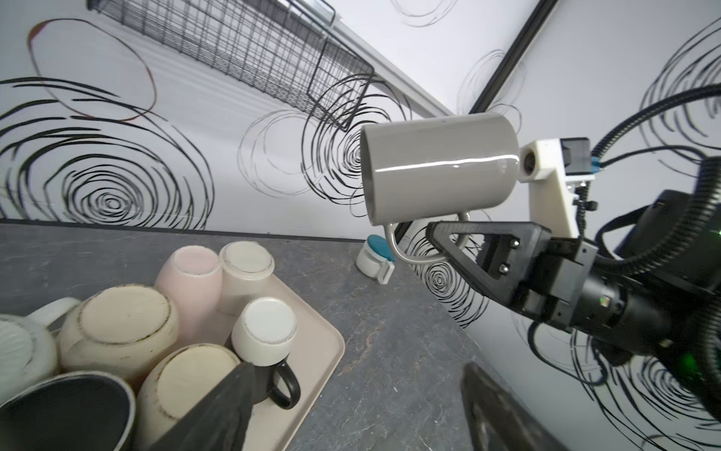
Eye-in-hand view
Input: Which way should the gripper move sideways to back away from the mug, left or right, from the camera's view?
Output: left
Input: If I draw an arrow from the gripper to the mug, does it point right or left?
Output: right
